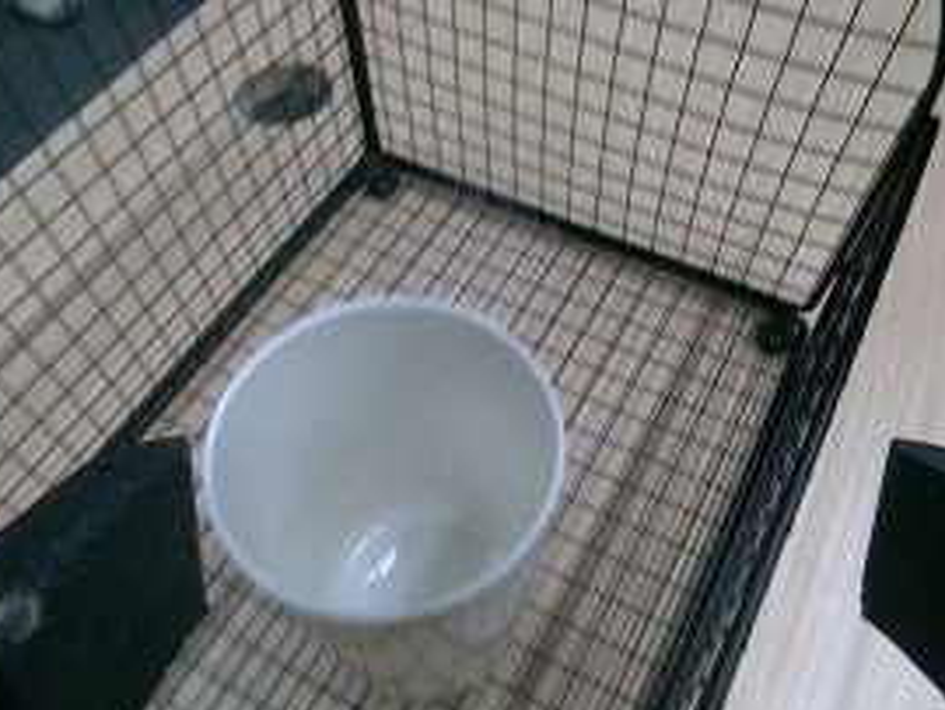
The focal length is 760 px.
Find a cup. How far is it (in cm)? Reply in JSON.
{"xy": [383, 480], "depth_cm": 24.0}
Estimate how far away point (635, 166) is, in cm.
34.3
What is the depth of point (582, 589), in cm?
24.7
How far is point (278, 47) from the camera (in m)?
0.398
